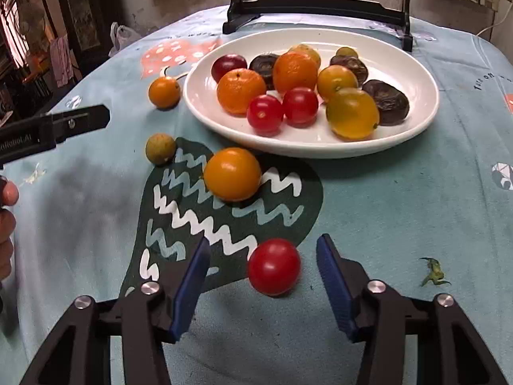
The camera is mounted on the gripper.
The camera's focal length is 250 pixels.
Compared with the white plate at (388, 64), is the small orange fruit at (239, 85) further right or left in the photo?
left
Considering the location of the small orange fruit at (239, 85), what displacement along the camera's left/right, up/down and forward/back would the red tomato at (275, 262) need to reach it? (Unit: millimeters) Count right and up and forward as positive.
(-26, 118, 84)
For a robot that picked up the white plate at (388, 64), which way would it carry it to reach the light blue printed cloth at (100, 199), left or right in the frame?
left
